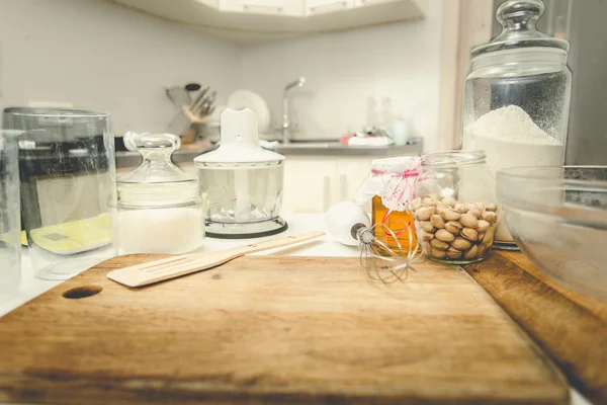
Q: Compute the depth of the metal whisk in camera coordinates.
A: The estimated depth of the metal whisk from the camera is 62.1 cm.
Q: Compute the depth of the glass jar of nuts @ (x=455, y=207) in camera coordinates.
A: The estimated depth of the glass jar of nuts @ (x=455, y=207) from the camera is 58.2 cm.
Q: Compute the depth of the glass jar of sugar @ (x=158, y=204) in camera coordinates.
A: The estimated depth of the glass jar of sugar @ (x=158, y=204) from the camera is 62.5 cm.
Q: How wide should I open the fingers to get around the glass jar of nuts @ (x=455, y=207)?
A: The width of the glass jar of nuts @ (x=455, y=207) is 9.8 cm.
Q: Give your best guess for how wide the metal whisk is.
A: The physical width of the metal whisk comes out to 6.3 cm.
